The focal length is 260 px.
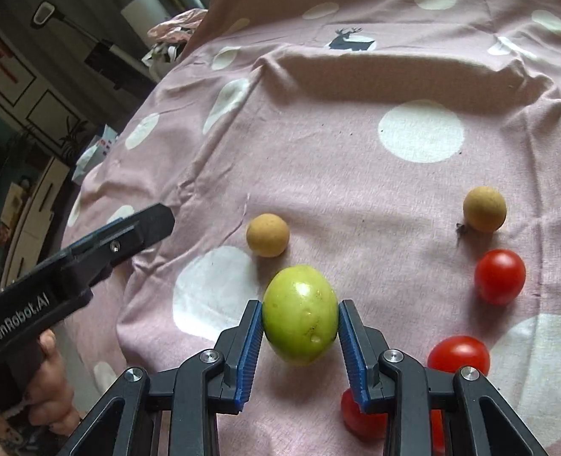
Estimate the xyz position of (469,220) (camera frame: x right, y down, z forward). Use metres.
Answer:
(0.102, -0.005, 0.115)

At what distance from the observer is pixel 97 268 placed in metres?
0.08

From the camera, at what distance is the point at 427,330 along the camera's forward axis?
0.11 meters

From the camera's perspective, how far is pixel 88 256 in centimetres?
7.7

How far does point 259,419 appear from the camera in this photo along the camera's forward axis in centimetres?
9.6

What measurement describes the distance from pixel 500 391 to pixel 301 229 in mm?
150

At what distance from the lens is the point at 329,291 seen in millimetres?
114

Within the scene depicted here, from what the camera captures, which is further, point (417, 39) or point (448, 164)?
point (417, 39)

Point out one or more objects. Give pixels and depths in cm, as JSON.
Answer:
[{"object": "green oval fruit", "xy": [300, 313], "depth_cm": 10.3}, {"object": "tomato", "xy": [500, 275], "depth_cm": 8.6}]

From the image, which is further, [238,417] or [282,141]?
[282,141]

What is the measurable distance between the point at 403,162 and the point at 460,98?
0.09 meters

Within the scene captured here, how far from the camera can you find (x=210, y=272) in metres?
0.18

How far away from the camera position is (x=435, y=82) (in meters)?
0.16

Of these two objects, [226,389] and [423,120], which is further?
[423,120]

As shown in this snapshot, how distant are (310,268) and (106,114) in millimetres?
2218

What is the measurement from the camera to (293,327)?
101 mm

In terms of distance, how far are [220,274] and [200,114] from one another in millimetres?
204

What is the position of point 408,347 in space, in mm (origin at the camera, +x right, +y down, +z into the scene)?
(63, 59, 109)
